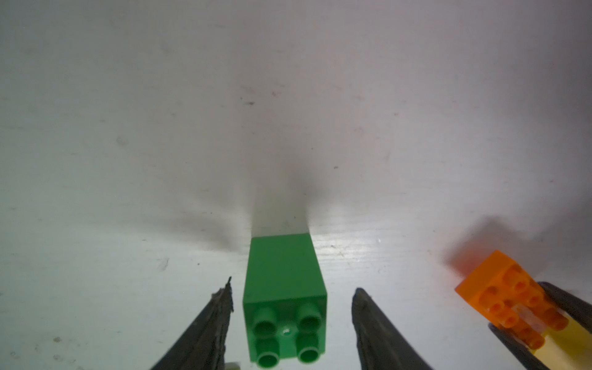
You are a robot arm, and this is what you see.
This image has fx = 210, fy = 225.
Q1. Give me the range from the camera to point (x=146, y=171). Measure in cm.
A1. Around 9.3 cm

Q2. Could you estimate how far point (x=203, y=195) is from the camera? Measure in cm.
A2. Around 10.0 cm

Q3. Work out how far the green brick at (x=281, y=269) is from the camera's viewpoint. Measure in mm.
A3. Around 90 mm

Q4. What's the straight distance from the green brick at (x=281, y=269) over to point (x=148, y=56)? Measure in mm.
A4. Around 95 mm

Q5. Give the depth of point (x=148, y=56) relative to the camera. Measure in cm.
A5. Around 7.9 cm

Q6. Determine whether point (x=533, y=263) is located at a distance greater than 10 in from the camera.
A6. No

